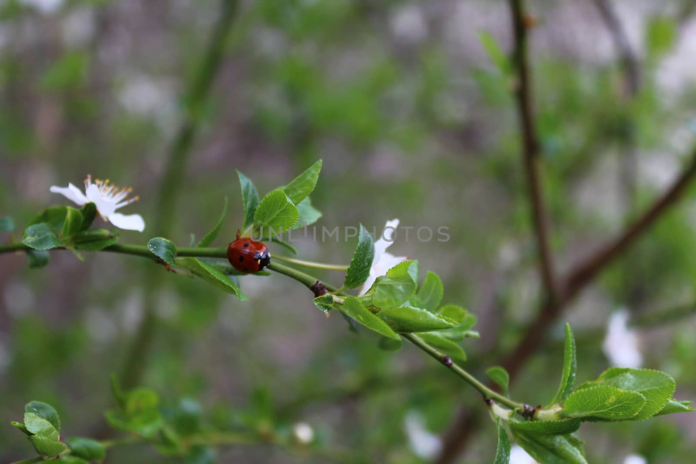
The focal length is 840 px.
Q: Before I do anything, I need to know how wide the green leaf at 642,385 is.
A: 0.8 centimetres
